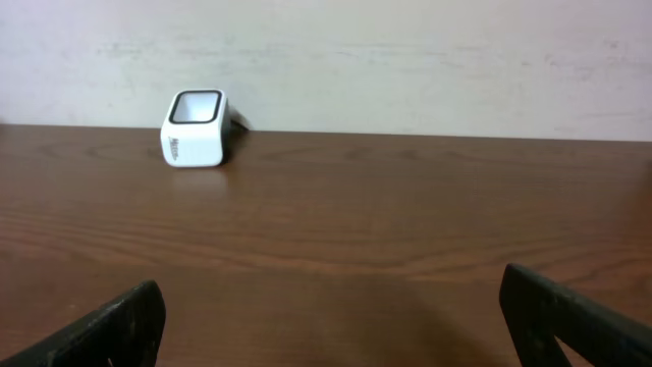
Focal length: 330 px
### need distance pixel (254, 324) to pixel (210, 40)
Options: 107 centimetres | 70 centimetres | 163 centimetres | 46 centimetres
46 centimetres

### the depth at pixel (312, 113)?
Options: 85 centimetres | 41 centimetres | 59 centimetres | 123 centimetres
59 centimetres

### How far into the scene is pixel (210, 40), counting from the camera?
Options: 30 centimetres | 173 centimetres | 97 centimetres | 54 centimetres
54 centimetres

### Say which is more distant from the camera: pixel (254, 324) or pixel (252, 193).
Options: pixel (252, 193) | pixel (254, 324)
pixel (252, 193)

### Give me the depth of pixel (465, 146).
Options: 152 centimetres | 56 centimetres | 92 centimetres
56 centimetres

### Estimate how far from the lens pixel (218, 241) is.
Options: 108 centimetres | 36 centimetres | 63 centimetres | 187 centimetres
36 centimetres

### Now find how far pixel (312, 113) is from pixel (252, 193).
Options: 100 centimetres | 213 centimetres | 47 centimetres | 22 centimetres
22 centimetres

### Estimate the camera's range to pixel (313, 27).
Options: 24 centimetres | 52 centimetres | 113 centimetres
52 centimetres

